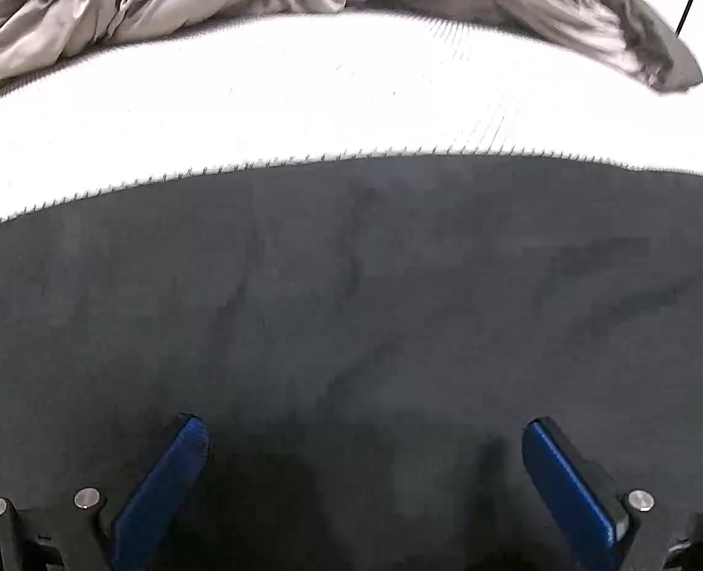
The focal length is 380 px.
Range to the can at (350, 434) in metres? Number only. no can visible
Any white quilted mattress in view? yes
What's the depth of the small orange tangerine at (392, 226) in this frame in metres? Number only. small orange tangerine not found
